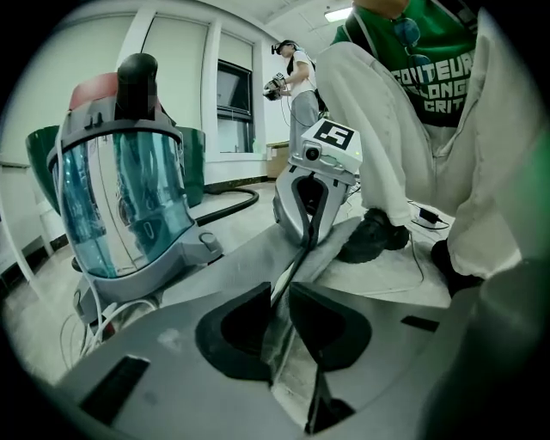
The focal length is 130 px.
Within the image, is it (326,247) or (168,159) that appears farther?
(168,159)

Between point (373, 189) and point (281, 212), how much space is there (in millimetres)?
276

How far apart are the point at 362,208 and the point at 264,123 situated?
187.5 centimetres

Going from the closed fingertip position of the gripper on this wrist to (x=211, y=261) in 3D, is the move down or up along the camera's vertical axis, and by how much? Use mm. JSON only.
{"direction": "down", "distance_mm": 39}

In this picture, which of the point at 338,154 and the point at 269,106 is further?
the point at 269,106

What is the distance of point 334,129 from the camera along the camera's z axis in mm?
170

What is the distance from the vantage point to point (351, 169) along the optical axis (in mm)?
169

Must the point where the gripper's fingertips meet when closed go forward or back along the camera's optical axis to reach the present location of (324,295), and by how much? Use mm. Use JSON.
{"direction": "back", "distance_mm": 38}

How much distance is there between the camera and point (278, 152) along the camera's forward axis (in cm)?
163.8

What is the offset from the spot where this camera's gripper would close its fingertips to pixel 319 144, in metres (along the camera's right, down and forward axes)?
(0.049, -0.157, 0.050)

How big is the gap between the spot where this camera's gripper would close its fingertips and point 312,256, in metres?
0.036

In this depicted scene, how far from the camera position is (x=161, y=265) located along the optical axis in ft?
0.586

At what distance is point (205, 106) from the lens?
1.135m

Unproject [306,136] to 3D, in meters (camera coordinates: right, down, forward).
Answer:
(0.041, -0.121, 0.167)

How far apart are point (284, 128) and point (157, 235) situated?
7.952 feet

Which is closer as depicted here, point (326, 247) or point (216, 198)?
point (326, 247)

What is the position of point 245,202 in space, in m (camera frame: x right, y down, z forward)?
(-0.195, -0.104, 0.766)

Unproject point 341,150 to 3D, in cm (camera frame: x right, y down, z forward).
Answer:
(8.7, -9.5, 15.6)

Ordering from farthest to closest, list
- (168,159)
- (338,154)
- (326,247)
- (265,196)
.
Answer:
(265,196)
(168,159)
(338,154)
(326,247)

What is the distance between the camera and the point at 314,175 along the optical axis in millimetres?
172

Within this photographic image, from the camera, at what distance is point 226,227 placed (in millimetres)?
525

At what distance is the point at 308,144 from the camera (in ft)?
0.523

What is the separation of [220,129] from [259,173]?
35.00 inches

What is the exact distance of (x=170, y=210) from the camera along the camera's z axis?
0.699 ft

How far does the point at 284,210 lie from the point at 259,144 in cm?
211.3

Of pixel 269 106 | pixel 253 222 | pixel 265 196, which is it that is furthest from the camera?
pixel 269 106

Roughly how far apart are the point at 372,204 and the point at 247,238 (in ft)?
1.288
